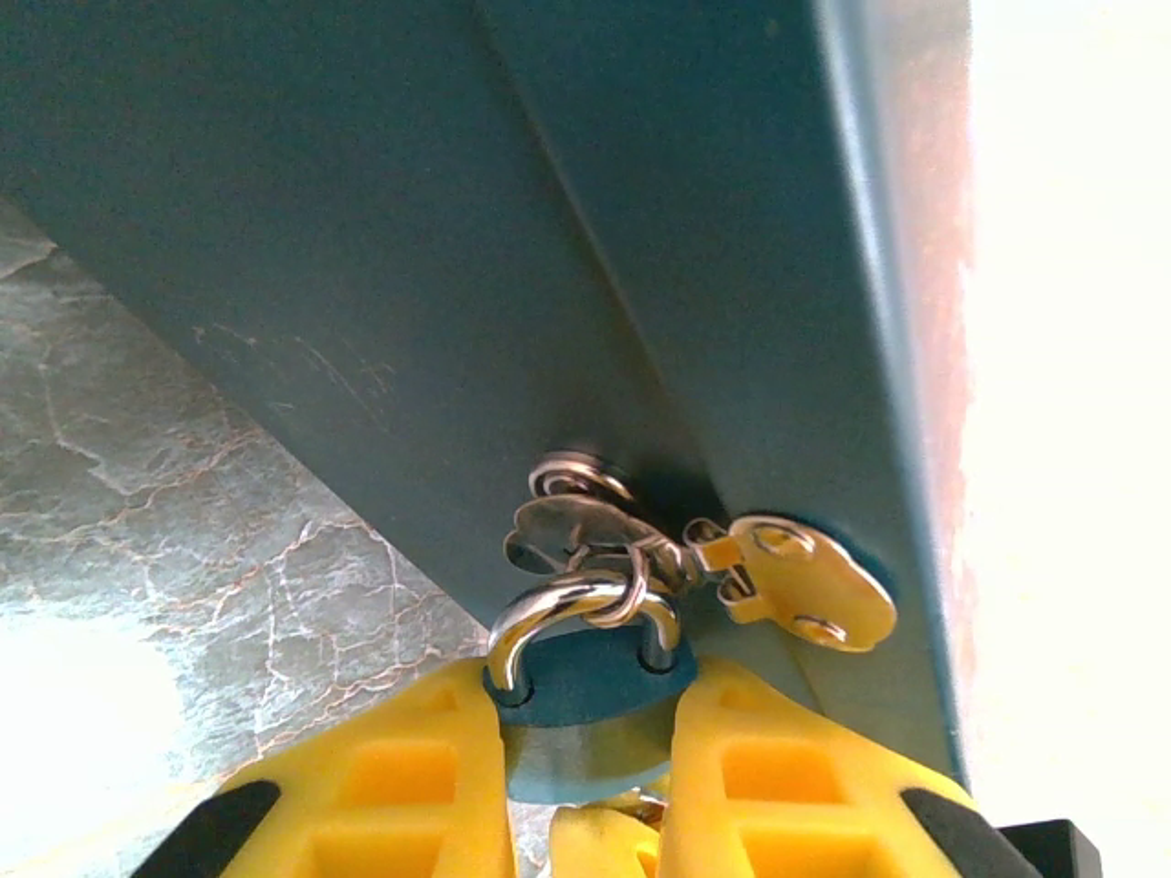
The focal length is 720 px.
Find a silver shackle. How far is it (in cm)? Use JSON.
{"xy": [579, 593], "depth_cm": 7.0}
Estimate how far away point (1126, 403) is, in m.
0.544
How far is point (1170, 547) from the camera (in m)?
0.518
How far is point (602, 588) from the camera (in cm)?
7.0
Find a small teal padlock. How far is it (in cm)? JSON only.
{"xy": [588, 699], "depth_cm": 7.6}
